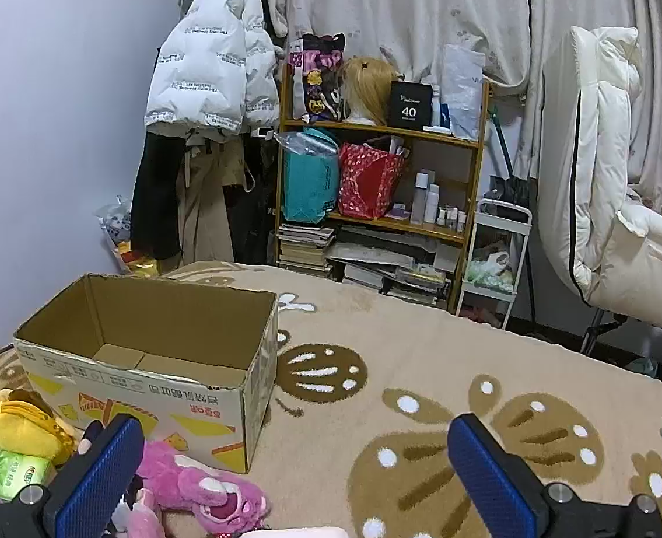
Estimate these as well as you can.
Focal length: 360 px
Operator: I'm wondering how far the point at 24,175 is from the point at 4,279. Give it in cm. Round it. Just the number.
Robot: 36
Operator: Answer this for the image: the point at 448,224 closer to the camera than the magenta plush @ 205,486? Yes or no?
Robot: No.
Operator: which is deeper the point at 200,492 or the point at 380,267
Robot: point at 380,267
